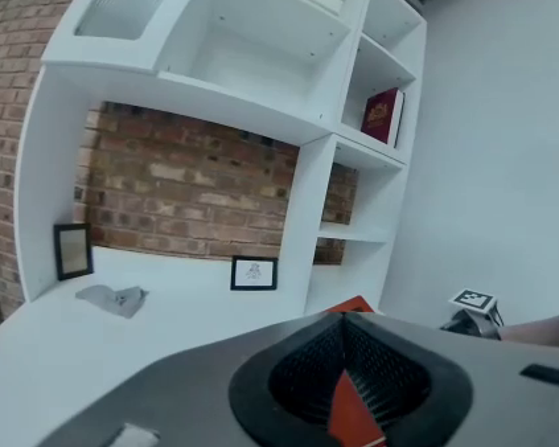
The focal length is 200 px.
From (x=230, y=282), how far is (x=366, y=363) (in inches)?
24.85

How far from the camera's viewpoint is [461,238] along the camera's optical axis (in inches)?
23.43

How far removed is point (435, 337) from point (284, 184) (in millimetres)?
727

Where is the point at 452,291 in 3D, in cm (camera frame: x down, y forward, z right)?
(30.6, 61.0, 70.4)

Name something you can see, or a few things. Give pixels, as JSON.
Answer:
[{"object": "red book", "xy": [348, 306]}]

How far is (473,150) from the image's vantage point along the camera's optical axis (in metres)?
0.547

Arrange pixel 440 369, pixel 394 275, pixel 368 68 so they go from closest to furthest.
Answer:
pixel 440 369 < pixel 368 68 < pixel 394 275

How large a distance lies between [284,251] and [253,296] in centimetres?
17.7

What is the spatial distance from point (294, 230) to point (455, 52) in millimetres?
1256

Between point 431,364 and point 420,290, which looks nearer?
point 431,364

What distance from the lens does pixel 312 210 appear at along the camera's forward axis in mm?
504

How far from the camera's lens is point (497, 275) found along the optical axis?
44.2cm

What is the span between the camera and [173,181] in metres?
0.658

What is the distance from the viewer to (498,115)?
42.6cm

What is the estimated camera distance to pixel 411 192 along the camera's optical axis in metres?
0.854

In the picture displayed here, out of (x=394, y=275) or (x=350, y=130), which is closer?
(x=350, y=130)

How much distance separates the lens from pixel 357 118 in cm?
70.0

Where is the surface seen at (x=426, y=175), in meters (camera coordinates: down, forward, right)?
(-0.240, 0.777, 0.699)
